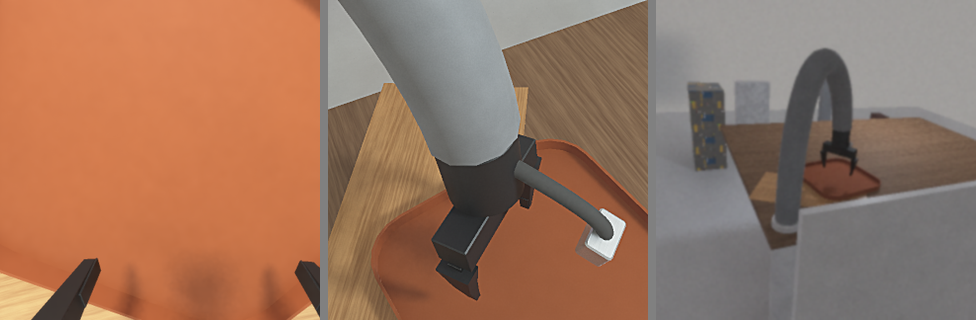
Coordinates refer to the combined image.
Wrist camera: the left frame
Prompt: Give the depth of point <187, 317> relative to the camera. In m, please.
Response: Maybe 0.181 m.

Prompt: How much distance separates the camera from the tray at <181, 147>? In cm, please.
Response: About 11.8 cm.

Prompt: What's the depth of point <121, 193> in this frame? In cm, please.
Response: Roughly 13.7 cm.

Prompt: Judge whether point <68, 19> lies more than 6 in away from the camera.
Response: no

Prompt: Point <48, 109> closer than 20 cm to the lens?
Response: yes

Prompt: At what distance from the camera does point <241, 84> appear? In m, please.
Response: Depth: 0.099 m.

